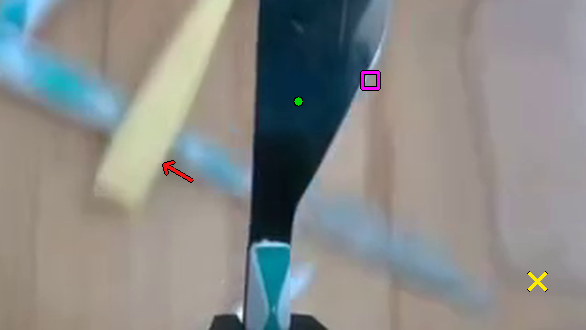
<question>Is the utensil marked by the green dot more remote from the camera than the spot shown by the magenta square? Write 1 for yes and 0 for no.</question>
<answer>0</answer>
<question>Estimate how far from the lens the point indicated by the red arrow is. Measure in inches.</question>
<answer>~9.0 inches</answer>
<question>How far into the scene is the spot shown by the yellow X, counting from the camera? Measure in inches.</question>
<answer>~11.5 inches</answer>
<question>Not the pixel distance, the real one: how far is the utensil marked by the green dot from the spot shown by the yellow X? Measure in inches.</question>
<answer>~9.0 inches</answer>
